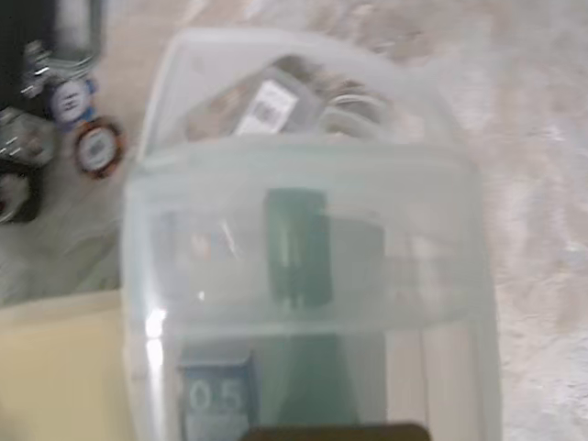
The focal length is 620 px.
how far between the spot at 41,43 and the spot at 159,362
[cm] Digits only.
42.7
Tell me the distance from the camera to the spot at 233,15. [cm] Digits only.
41.5
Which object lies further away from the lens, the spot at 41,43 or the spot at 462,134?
spot at 41,43
